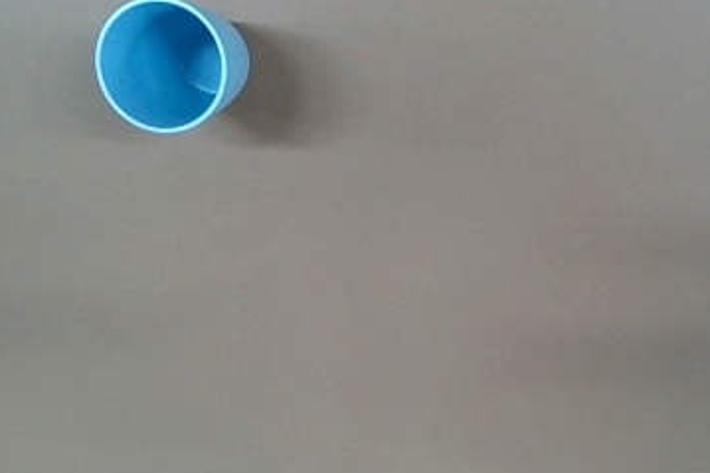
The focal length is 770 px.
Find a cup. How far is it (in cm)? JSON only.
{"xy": [171, 60], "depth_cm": 53.8}
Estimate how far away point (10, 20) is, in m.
0.551
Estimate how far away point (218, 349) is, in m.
0.609
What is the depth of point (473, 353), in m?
0.599
